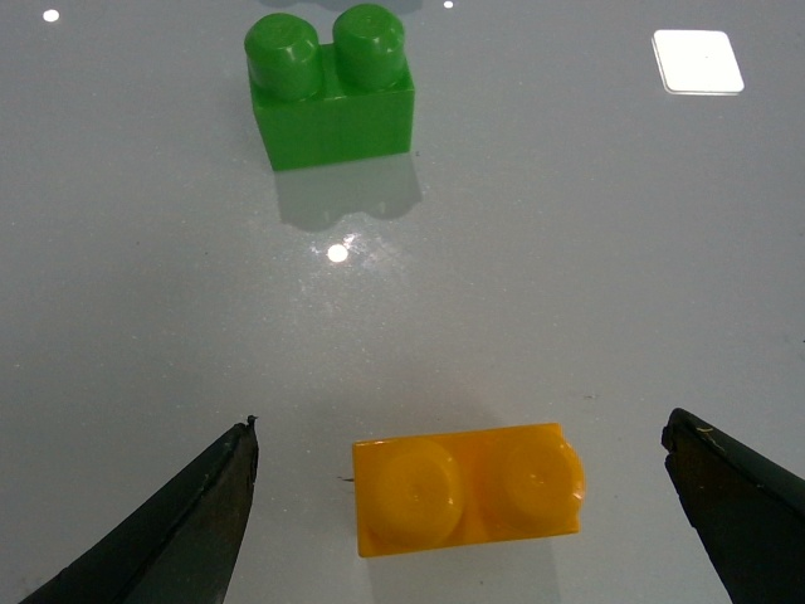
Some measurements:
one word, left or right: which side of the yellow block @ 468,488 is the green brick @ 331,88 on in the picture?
Left.

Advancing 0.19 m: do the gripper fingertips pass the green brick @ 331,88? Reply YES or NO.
YES.

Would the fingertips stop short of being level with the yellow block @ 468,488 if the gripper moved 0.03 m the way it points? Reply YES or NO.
NO.

